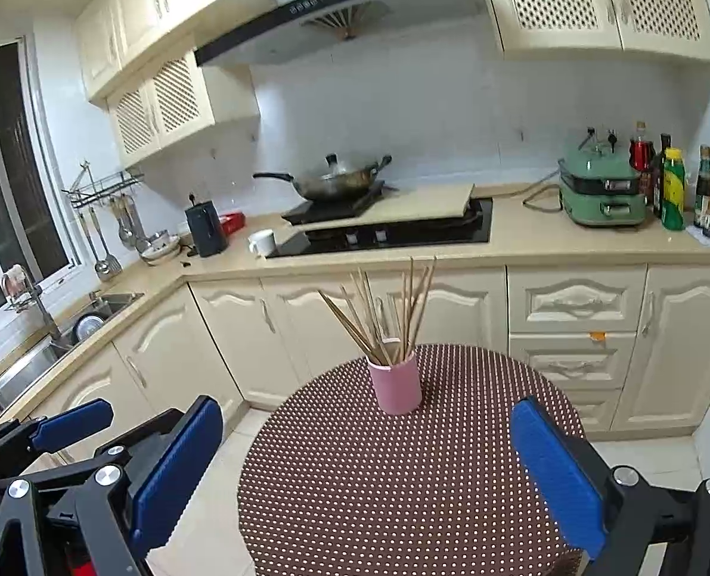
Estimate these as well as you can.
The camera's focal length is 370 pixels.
**Question:** Tell me if the surface at (501,452) is farther away than the surface at (119,381).
**Answer:** no

**Question:** Of the surface at (267,429) and the surface at (208,524), is the latter farther from the camera?
**Answer:** yes

**Question:** In this picture, how far from the camera is the surface at (142,164) (centimeters)?
**Answer:** 169.5

**Question:** How far off is the surface at (425,313) from whoever took this picture (centimeters)?
**Answer:** 105.2

**Question:** depth from camera for the surface at (155,326)
Answer in centimeters.
**Answer:** 123.9

**Question:** How far apart, point to point, are the surface at (142,164) and the surface at (155,326) (centimeters)?
**Answer:** 102.4

